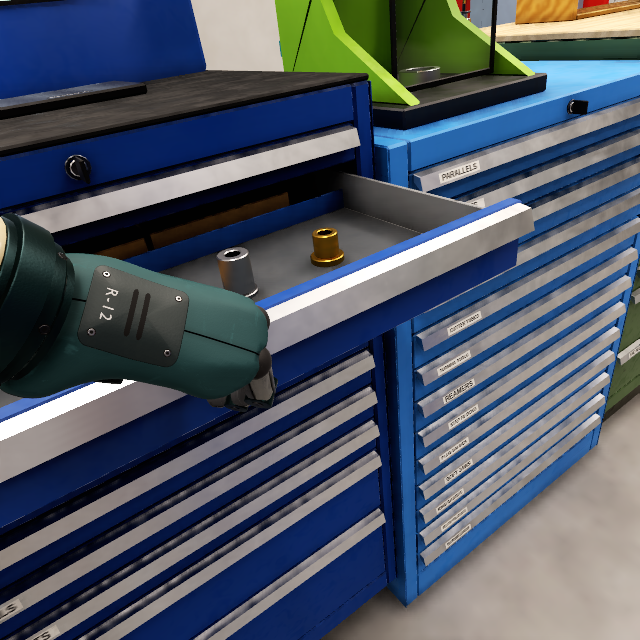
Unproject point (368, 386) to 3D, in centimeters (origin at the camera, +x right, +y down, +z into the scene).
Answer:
(8.3, 11.3, 87.6)

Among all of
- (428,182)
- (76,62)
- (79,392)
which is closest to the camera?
(79,392)

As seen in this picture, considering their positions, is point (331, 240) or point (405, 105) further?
point (405, 105)

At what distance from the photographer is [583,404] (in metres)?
1.41

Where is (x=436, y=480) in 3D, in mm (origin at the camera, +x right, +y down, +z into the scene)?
(241, 332, 1065)

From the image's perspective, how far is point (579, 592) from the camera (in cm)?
121.1

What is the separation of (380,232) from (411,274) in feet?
0.73

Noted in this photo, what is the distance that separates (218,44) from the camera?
3.31 metres

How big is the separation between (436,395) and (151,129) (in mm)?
670

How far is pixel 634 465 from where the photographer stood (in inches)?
59.27

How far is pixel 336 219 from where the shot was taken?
686mm

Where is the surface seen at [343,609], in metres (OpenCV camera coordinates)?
(0.050, 0.617, 1.096)

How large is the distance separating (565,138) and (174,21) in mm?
721

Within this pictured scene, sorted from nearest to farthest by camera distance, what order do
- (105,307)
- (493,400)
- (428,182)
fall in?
(105,307) < (428,182) < (493,400)

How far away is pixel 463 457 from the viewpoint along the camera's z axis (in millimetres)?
1109

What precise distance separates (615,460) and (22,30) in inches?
69.26

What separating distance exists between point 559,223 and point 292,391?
2.064 feet

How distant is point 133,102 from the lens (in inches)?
25.60

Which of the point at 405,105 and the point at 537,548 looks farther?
the point at 537,548

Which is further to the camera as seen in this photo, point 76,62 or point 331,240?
point 76,62

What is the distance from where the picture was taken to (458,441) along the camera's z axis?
3.454 ft

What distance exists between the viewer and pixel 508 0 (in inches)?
245.31

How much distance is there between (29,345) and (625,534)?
1.55m
